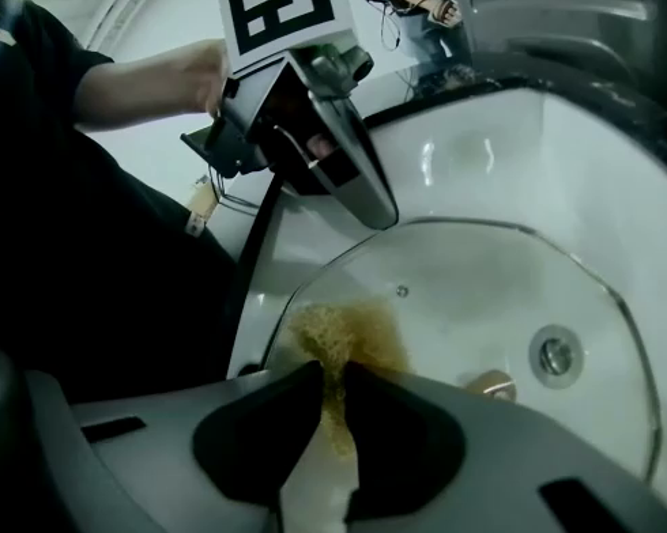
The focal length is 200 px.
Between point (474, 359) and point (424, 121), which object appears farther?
point (424, 121)

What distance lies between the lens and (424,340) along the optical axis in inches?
6.60

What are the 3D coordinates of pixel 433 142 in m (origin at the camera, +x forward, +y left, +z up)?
(0.188, -0.107, 0.133)

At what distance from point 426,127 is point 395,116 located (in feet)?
0.119

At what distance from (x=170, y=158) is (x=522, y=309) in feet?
6.458

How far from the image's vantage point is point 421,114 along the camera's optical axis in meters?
0.176

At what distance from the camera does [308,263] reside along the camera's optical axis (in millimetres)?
183

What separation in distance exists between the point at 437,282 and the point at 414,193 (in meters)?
0.098

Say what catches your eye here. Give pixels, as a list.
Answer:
- glass pot lid (508, 288)

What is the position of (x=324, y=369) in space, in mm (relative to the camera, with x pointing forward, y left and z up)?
(107, 5, -57)

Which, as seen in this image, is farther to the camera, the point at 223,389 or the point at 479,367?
the point at 479,367

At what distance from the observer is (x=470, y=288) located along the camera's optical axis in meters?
0.179

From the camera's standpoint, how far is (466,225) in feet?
0.642

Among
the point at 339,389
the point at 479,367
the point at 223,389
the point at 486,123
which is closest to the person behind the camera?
the point at 223,389

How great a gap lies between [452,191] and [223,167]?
0.222 m

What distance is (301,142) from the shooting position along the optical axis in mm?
113

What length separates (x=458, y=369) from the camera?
0.147 m

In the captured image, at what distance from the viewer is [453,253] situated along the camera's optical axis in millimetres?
194
